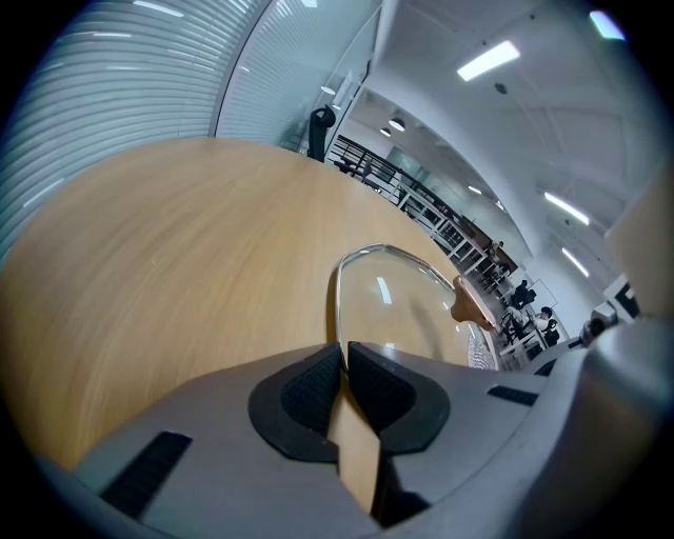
Question: Pixel (x=461, y=261) and the lid at pixel (x=405, y=305): which one is nearer to the camera? Answer in JSON.
Answer: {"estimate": "lid at pixel (x=405, y=305)"}

Question: Pixel (x=252, y=222) and pixel (x=460, y=188): which one is nearer to the camera? Answer in JSON.
Answer: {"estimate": "pixel (x=252, y=222)"}

Question: Pixel (x=286, y=185) and pixel (x=383, y=343): which one is nearer to the camera? Answer in JSON.
Answer: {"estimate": "pixel (x=383, y=343)"}

Question: Pixel (x=394, y=258) and pixel (x=239, y=283): which one is nearer to the camera? Answer in JSON.
Answer: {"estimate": "pixel (x=239, y=283)"}

Question: Report the point-to-point distance between the lid at pixel (x=405, y=305) and pixel (x=394, y=258). [inches] Answer in JSON.
Answer: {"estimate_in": 3.9}

Question: Pixel (x=460, y=188) to pixel (x=286, y=185), how far, in inches? Answer in JSON.
Answer: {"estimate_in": 216.6}

